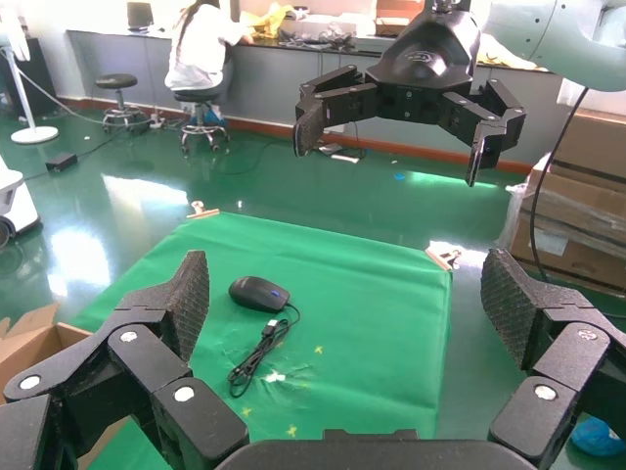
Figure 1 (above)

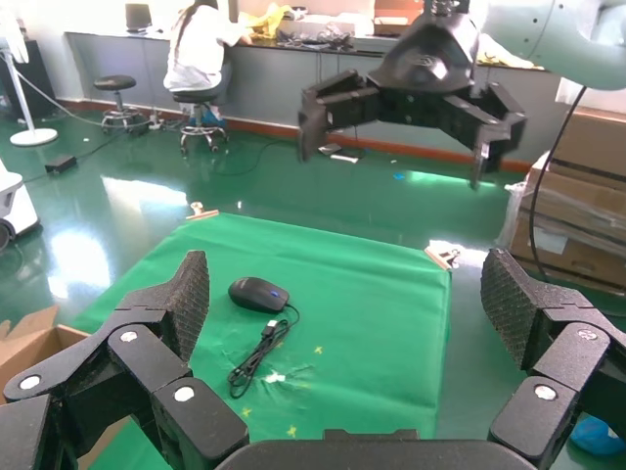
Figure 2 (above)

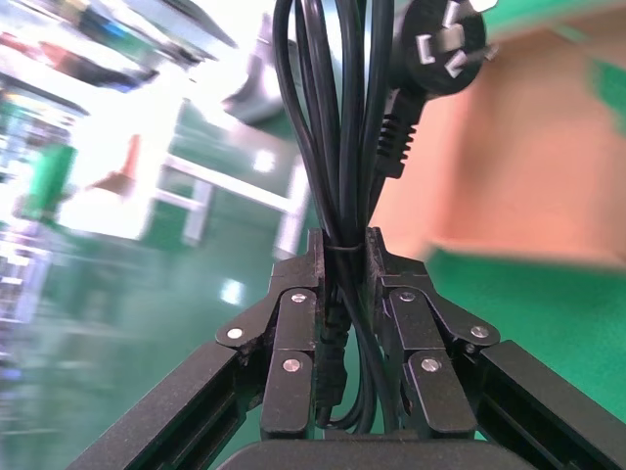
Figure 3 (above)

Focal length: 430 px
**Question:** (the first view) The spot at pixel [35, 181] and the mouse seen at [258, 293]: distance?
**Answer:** Approx. 2.71 metres

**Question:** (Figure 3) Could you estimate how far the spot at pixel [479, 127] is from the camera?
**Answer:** Approx. 0.49 metres

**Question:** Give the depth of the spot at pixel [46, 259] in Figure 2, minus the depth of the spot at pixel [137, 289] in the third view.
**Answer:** -0.90 metres

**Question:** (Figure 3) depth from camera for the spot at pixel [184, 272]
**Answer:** Approx. 2.60 metres

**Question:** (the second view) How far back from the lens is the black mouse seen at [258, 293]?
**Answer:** Approx. 0.75 metres

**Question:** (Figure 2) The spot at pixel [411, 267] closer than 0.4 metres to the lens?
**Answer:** No

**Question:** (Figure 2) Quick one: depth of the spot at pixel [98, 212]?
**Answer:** Approx. 2.51 metres

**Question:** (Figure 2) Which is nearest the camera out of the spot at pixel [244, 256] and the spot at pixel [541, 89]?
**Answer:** The spot at pixel [244, 256]

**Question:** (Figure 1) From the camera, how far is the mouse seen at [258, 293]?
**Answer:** Approx. 0.74 metres

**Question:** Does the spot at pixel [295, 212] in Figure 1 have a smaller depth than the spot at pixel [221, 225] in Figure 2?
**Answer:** No

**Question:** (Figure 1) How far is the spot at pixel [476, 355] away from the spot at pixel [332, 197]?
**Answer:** Approx. 1.41 metres

